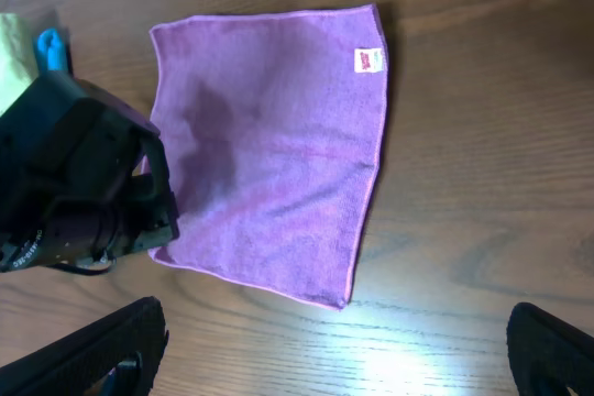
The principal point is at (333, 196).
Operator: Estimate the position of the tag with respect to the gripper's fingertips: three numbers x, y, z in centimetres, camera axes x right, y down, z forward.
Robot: [3.2, -16.7, 24.1]
